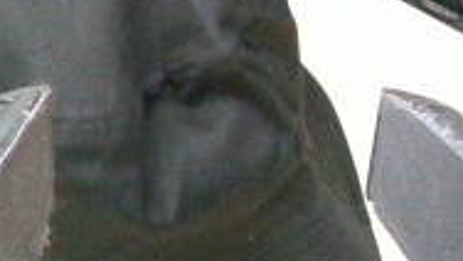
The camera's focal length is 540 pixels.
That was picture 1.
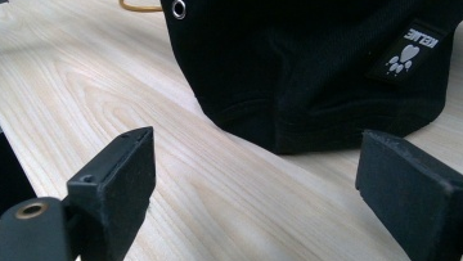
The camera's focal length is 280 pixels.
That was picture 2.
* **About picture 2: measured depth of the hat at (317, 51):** 132 mm.
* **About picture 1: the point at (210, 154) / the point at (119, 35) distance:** 57 mm.
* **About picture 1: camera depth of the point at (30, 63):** 169 mm.
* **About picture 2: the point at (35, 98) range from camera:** 242 mm.
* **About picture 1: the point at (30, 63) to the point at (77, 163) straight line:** 37 mm.
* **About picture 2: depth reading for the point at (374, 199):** 91 mm.
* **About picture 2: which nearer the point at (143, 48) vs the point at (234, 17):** The point at (234, 17).
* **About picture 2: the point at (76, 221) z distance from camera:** 62 mm.
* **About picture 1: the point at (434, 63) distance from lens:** 464 mm.
